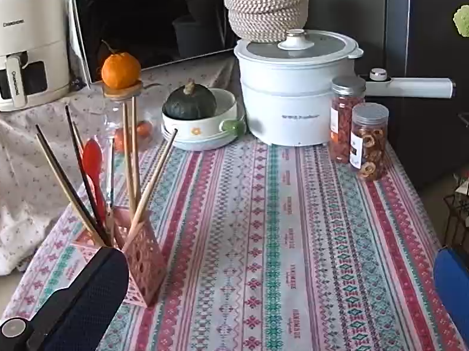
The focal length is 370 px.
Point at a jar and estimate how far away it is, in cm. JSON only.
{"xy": [368, 132], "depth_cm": 56.3}
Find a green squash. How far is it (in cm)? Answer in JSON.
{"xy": [190, 103], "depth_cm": 68.0}
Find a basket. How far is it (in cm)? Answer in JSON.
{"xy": [266, 6], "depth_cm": 64.3}
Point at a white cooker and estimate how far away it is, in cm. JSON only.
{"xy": [286, 79], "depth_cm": 61.4}
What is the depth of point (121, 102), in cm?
68.2
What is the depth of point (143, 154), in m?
0.699
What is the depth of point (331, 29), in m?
0.960
